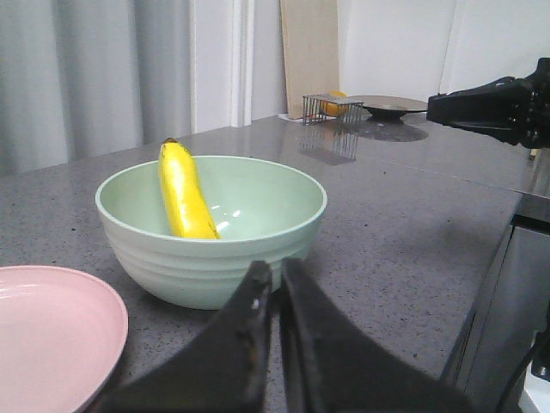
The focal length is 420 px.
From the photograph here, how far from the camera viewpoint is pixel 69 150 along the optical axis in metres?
0.708

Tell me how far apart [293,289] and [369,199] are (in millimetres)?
570

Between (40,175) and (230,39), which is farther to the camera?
(230,39)

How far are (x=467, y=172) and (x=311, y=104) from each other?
1.573ft

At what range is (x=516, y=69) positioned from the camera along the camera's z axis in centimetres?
109.3

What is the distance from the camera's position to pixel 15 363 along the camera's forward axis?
0.289 m

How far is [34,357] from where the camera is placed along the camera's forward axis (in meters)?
0.296

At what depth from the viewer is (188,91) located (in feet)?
2.860

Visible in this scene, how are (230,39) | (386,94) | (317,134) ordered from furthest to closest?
(386,94), (317,134), (230,39)

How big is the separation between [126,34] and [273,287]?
0.740 meters

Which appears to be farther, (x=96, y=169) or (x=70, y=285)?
(x=96, y=169)

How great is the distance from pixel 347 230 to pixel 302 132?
1.645ft

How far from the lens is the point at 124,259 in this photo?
0.317 m

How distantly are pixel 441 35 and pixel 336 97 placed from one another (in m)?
0.327

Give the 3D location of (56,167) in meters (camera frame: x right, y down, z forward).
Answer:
(-0.330, -0.033, 0.642)

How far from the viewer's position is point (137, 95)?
0.782m

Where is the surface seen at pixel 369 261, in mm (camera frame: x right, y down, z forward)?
(104, 81, 472)

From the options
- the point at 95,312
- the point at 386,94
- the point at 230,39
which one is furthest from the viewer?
the point at 386,94

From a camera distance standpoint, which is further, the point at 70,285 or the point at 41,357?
the point at 70,285

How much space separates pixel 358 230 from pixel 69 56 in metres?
0.527

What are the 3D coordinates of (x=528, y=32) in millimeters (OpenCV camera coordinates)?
(627, -389, 1059)

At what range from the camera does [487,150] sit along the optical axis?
3.304ft

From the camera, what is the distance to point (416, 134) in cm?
109.5
